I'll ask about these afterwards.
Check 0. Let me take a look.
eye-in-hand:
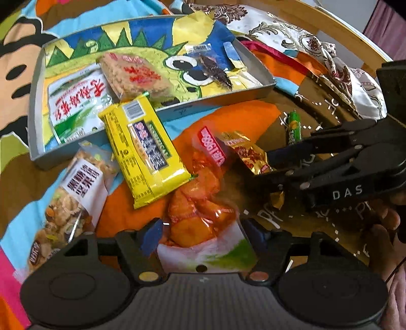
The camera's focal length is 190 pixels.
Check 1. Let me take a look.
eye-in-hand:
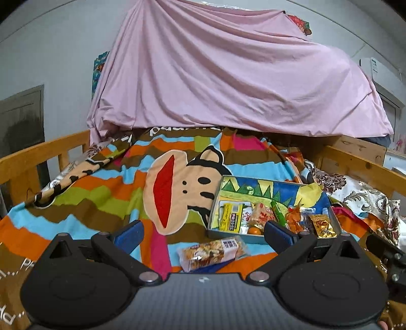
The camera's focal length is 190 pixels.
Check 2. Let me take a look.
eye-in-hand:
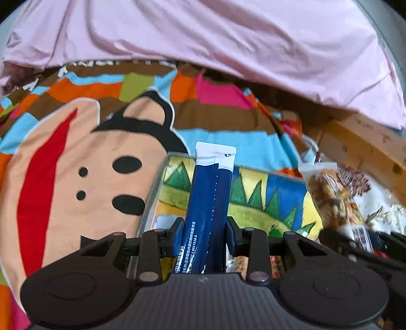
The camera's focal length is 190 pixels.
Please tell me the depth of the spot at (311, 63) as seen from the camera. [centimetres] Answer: The depth is 39.0 cm.
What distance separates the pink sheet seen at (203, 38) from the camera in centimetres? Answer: It's roughly 37.3 cm from the lens.
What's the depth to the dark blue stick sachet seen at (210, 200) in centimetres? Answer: Its depth is about 15.7 cm.
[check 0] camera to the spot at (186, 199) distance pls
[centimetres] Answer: 15.2 cm.
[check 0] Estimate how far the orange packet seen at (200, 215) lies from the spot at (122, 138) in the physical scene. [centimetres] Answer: About 9.6 cm.
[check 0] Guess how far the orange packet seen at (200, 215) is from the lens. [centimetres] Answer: Depth: 14.5 cm.
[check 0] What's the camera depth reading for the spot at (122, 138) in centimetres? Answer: About 15.4 cm.
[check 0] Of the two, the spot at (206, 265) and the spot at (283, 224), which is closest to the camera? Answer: the spot at (206, 265)
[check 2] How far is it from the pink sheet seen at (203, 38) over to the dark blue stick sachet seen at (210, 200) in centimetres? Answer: My estimate is 42.2 cm.
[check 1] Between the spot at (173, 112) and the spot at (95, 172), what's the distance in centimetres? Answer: 42.7 cm or so.
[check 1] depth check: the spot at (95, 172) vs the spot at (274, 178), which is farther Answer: The spot at (274, 178), it's more distant.
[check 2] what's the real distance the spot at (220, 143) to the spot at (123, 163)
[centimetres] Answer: The distance is about 17.7 cm.
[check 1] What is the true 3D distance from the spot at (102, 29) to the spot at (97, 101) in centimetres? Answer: ~63.1 cm
